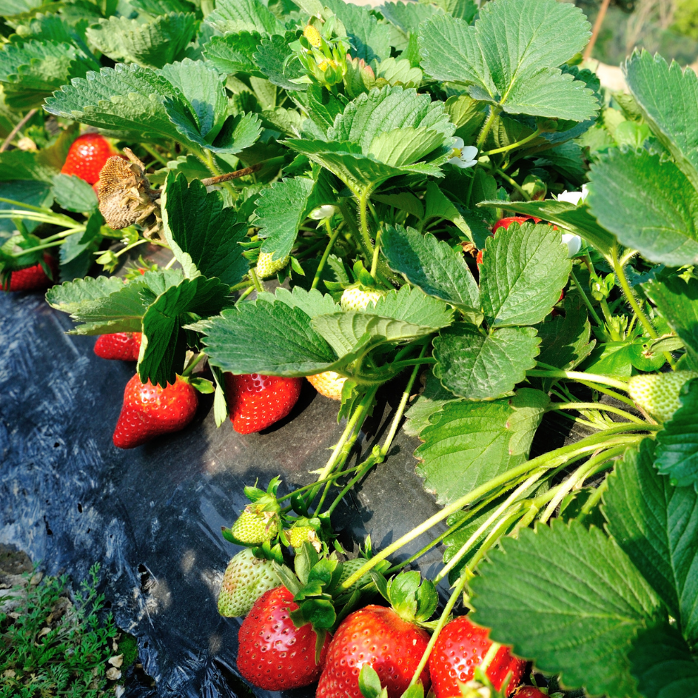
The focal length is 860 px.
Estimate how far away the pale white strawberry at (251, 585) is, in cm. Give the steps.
Edges: (217, 608), (272, 561)
True span ≈ 2.8 cm
Span in pixels = √((272 - 217)² + (608 - 561)²) = 72 px
Depth = focal length · true span / span in pixels = 860 · 2.8 / 72 = 33.4 cm
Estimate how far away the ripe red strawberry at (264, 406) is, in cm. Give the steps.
Edges: (225, 392), (300, 392)
True span ≈ 3.4 cm
Span in pixels = 300 - 225 = 75 px
Depth = focal length · true span / span in pixels = 860 · 3.4 / 75 = 39.0 cm
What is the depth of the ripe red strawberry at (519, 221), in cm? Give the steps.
Edges: (492, 232), (541, 220)
True span ≈ 2.2 cm
Span in pixels = √((541 - 492)² + (232 - 220)²) = 50 px
Depth = focal length · true span / span in pixels = 860 · 2.2 / 50 = 37.8 cm
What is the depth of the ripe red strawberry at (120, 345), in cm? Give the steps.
Edges: (94, 346), (140, 346)
True span ≈ 2.6 cm
Span in pixels = 140 - 94 = 46 px
Depth = focal length · true span / span in pixels = 860 · 2.6 / 46 = 48.6 cm
